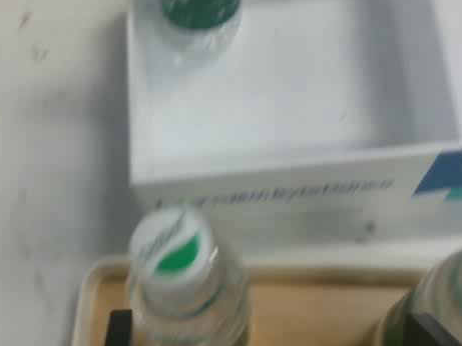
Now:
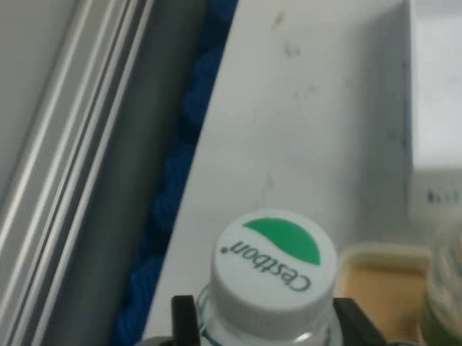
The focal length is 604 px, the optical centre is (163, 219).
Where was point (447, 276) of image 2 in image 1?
[133, 302]
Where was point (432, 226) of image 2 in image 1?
hidden
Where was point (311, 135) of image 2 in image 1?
[60, 142]
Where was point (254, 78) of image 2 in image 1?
[2, 82]
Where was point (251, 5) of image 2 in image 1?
out of view
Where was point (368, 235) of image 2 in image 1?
[115, 242]
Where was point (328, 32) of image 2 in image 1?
[74, 33]
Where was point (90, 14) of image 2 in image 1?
out of view
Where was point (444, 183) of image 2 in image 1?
[167, 192]
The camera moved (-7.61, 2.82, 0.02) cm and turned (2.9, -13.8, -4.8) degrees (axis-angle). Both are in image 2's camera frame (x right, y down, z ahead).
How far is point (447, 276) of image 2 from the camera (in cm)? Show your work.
Match in image 1: (133, 302)
Lens distortion: small
With the camera's turn undone = (133, 302) rotated by (-2.9, 13.8, 4.8) degrees = (272, 338)
Shift in x = 272 − 447 = -175 px
Pixels from centre = 272 − 163 = 109 px
Depth = (focal length × move right − pixels from centre × move ahead) / shift = (604 × (-7.61) − 109 × 0.02) / (-175) = (-4596.44 − 2.18) / (-175) = -4598.62 / (-175) = 26.3 cm
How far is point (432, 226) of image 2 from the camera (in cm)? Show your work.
Match in image 1: hidden, so can't triangulate
Depth by eye ≈ 41.5 cm
